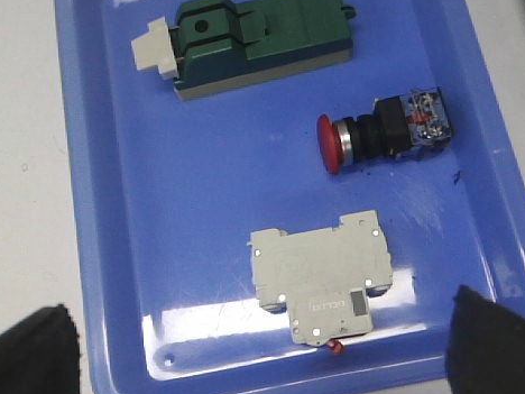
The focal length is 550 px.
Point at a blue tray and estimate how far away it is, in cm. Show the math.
Pixel: (117, 247)
Edges: (74, 202), (515, 160)
Apparent size = √((515 − 74)² + (202 − 160)²) = 443 px
Physical size ≈ 26.4 cm
Depth = focal length × physical size / apparent size = 550 × 26.4 / 443 = 32.8 cm
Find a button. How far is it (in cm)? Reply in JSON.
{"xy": [384, 131], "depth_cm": 32.7}
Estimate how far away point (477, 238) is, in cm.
33.4
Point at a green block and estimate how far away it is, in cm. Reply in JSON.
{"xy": [251, 40], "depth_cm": 35.0}
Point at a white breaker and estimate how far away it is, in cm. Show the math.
Pixel: (324, 277)
Edges: (255, 295), (391, 269)
Apparent size = √((391 − 255)² + (295 − 269)²) = 138 px
Physical size ≈ 7.6 cm
Depth = focal length × physical size / apparent size = 550 × 7.6 / 138 = 30.3 cm
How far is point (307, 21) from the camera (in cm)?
35.1
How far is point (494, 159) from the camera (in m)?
0.317
